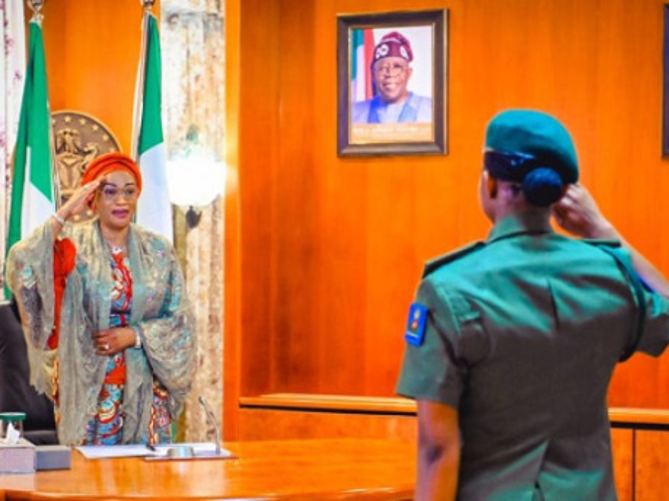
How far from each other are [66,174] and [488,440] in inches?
169

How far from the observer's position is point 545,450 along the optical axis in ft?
6.40

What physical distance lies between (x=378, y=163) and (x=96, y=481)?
2748 millimetres

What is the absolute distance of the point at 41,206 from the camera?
17.6 ft

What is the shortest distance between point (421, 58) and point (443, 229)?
2.53ft

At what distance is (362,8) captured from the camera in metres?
5.65

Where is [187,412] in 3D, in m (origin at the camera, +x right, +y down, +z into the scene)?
(-0.66, 0.73, 5.56)

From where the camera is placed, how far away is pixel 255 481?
322 cm

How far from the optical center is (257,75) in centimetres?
570

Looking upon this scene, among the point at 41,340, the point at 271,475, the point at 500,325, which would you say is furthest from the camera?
the point at 41,340

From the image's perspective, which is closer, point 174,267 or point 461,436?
point 461,436

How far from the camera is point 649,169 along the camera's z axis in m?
5.35

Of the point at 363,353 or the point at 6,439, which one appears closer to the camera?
the point at 6,439

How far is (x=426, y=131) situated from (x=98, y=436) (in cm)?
216

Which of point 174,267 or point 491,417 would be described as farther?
point 174,267

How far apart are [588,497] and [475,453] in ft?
0.65

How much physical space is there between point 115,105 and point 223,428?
1655mm

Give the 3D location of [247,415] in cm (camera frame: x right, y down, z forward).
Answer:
(-39, 75, 559)

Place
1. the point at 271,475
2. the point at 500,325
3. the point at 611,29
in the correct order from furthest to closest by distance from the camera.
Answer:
the point at 611,29, the point at 271,475, the point at 500,325

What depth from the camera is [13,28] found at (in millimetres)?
5784

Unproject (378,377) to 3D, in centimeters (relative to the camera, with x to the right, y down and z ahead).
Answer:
(20, 58, 566)

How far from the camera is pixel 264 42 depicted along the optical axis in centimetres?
573

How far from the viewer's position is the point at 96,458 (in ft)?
11.7
